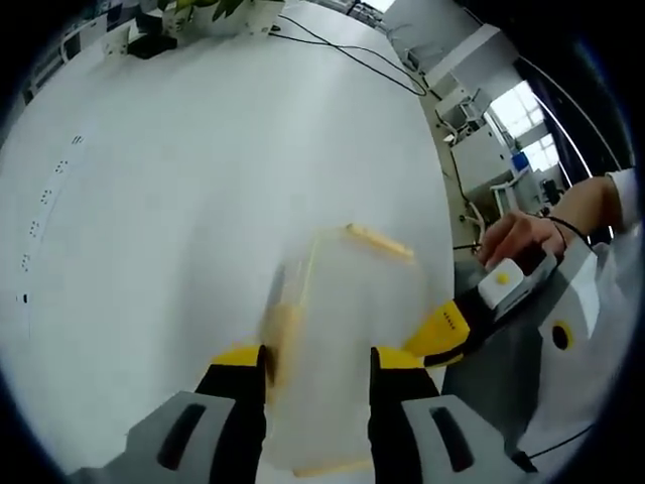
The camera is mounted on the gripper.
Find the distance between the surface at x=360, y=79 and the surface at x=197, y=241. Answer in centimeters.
46.4 centimeters
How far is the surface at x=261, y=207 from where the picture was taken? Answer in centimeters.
19.5 centimeters
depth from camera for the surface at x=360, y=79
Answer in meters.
0.356 meters
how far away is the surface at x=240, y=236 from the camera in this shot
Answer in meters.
0.181 meters
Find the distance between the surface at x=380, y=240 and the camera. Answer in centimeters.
24.4 centimeters
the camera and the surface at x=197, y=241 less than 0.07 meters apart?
no
